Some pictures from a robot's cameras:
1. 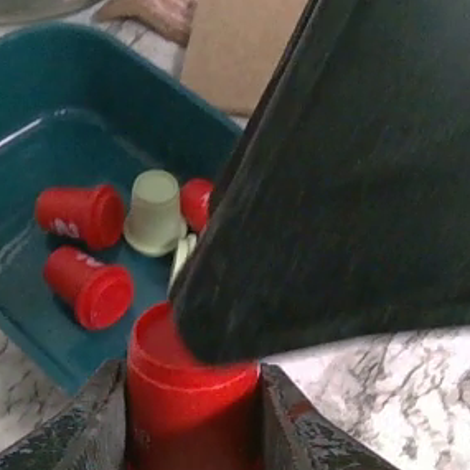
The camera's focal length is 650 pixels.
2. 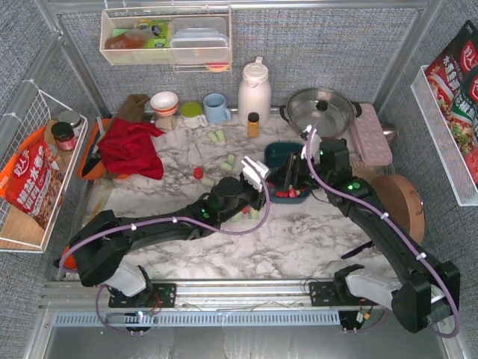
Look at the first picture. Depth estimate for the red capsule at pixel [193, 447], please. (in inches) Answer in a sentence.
The z-distance from the camera to the red capsule at pixel [193, 447] is 5.1 inches.
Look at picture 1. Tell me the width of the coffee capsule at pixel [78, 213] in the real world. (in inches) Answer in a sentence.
The coffee capsule at pixel [78, 213] has a width of 1.2 inches.
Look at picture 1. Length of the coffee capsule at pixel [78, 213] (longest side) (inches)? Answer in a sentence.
The true length of the coffee capsule at pixel [78, 213], not its pixel size, is 1.9 inches.
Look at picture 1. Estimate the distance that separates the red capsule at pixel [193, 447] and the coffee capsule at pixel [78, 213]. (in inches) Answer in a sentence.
The distance from the red capsule at pixel [193, 447] to the coffee capsule at pixel [78, 213] is 9.8 inches.
